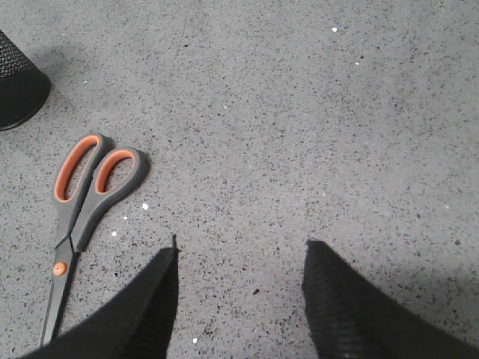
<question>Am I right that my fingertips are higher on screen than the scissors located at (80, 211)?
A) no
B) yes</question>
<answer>A) no</answer>
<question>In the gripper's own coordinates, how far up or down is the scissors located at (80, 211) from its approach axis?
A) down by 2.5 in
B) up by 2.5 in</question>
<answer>A) down by 2.5 in</answer>
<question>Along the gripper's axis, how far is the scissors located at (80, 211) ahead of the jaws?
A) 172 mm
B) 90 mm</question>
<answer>A) 172 mm</answer>
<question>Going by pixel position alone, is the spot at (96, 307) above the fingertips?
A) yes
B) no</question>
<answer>B) no</answer>
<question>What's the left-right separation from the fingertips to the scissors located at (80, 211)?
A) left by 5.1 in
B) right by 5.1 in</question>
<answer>A) left by 5.1 in</answer>
